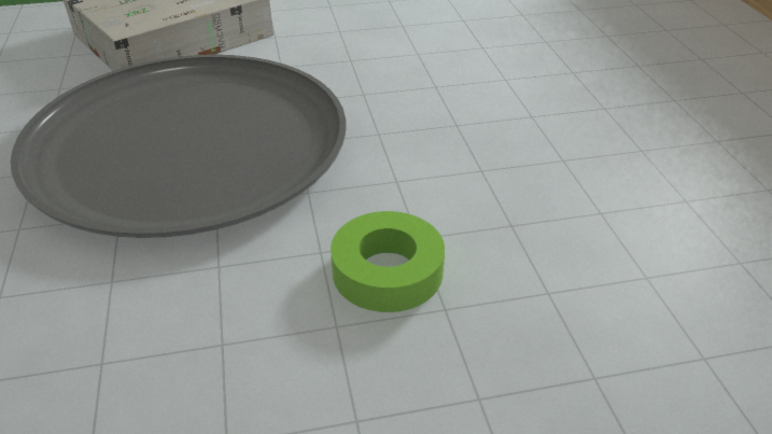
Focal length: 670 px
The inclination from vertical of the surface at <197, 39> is 0°.
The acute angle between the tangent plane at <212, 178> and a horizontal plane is 0°.
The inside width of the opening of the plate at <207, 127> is 21.6 centimetres.
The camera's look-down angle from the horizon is 39°.
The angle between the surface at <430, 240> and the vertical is 90°.
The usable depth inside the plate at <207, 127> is 1.2 centimetres.
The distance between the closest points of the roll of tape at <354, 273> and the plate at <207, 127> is 4.6 centimetres.
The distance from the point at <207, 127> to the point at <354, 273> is 20.3 centimetres.
